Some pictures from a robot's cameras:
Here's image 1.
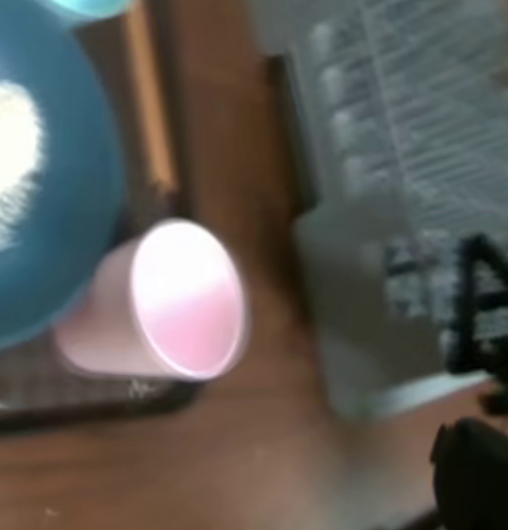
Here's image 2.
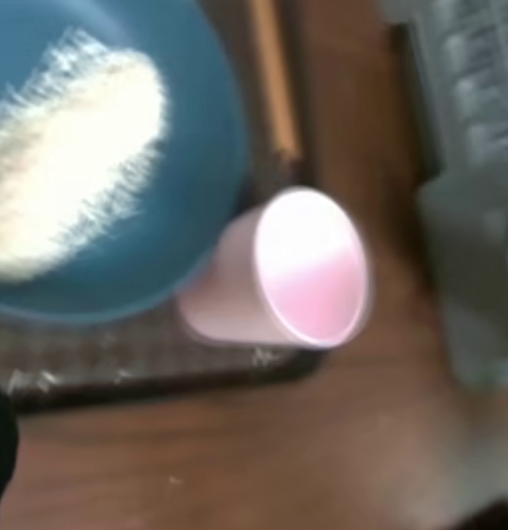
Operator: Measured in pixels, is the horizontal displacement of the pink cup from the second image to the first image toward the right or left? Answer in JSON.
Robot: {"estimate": "left"}
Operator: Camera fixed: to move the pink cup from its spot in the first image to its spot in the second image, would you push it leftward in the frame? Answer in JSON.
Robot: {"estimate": "no"}
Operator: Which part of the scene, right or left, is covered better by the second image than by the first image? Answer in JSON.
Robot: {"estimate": "left"}
